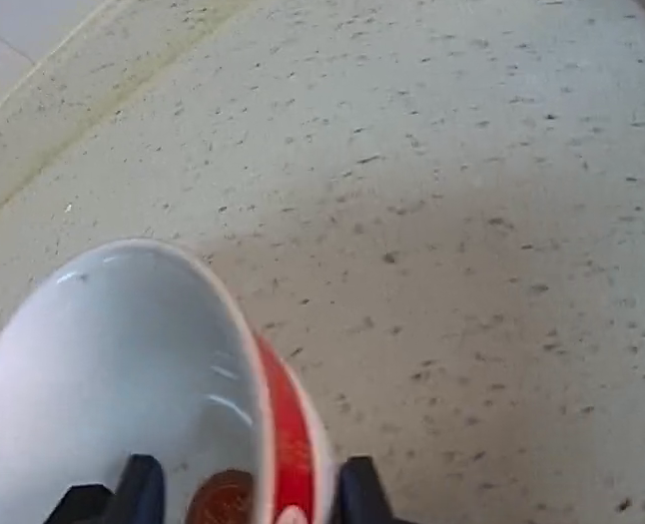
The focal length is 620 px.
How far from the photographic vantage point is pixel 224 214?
211 millimetres

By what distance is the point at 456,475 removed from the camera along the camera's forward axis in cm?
13.0

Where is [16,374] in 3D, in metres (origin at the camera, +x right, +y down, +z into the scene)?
(-0.081, 0.029, 0.147)

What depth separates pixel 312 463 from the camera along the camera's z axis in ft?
0.33

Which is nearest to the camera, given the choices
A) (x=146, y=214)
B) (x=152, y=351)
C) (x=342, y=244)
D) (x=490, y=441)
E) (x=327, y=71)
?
(x=490, y=441)

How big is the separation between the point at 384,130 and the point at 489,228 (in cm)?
5.2

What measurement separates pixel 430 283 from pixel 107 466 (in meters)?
0.10

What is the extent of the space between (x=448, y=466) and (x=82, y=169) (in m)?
0.23

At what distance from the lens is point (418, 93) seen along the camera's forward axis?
18.7 cm

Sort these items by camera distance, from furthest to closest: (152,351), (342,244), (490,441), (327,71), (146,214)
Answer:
(146,214), (327,71), (342,244), (152,351), (490,441)

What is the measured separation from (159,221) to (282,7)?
107mm

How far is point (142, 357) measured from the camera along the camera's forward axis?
0.15 meters

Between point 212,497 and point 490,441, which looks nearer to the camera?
point 490,441

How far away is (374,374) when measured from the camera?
0.502ft

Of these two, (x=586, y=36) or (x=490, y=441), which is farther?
(x=586, y=36)

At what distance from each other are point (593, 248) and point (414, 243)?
49 millimetres

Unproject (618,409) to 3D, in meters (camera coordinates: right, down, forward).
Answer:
(0.064, 0.030, 0.118)

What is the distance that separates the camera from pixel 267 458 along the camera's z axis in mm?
90

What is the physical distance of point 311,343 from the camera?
16.7 cm

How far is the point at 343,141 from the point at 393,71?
0.03 meters

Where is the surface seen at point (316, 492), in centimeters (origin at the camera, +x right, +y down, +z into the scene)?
(-0.1, 3.9, 9.8)

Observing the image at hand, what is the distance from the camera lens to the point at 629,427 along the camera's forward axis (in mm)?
115
